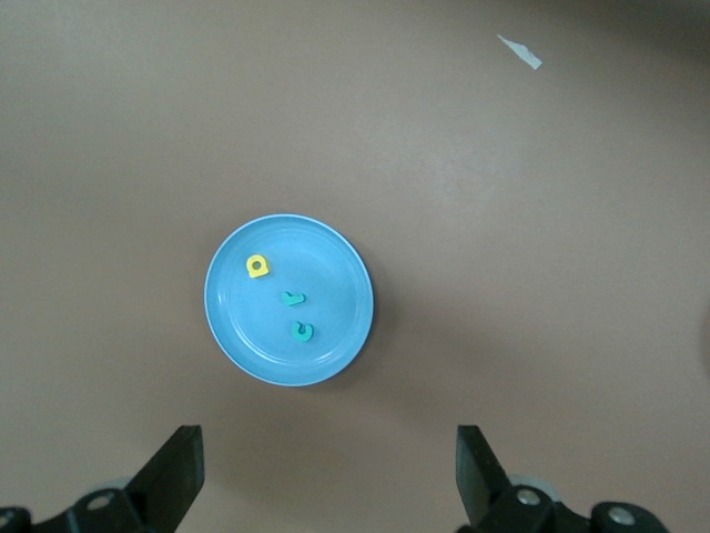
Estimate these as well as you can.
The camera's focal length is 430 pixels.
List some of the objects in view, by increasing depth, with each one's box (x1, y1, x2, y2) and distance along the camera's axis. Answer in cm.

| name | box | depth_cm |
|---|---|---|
| white paper scrap | [498, 34, 542, 70] | 44.5 |
| blue plate | [204, 214, 374, 386] | 50.4 |

